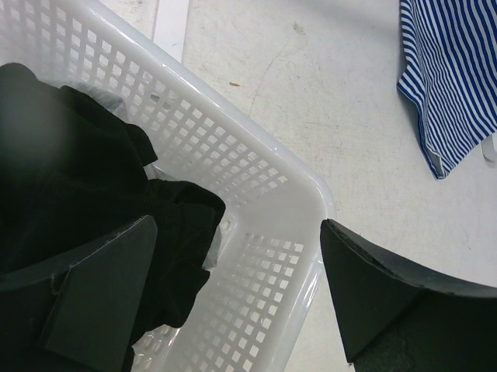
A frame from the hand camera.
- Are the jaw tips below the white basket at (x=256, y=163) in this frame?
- Yes
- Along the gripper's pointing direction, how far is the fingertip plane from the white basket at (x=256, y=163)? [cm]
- 8.6 centimeters
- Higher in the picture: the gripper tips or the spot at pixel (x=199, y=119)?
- The spot at pixel (x=199, y=119)
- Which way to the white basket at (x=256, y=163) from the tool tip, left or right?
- Right
